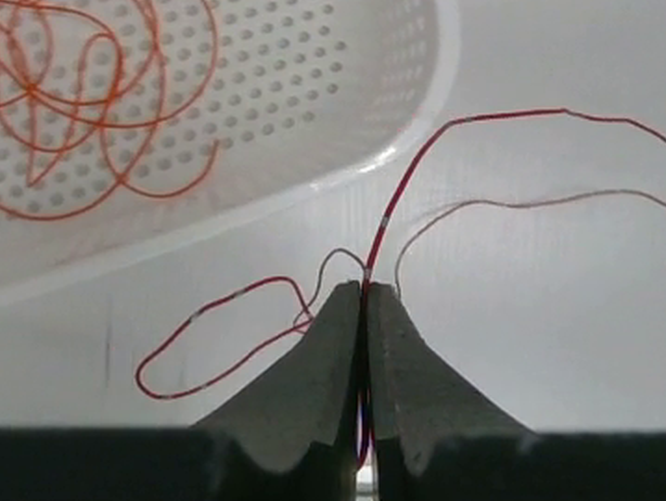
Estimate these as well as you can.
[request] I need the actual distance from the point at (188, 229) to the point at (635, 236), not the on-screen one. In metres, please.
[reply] 0.274
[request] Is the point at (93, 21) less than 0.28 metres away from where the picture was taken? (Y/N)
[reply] N.
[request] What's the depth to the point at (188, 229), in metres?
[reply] 0.327
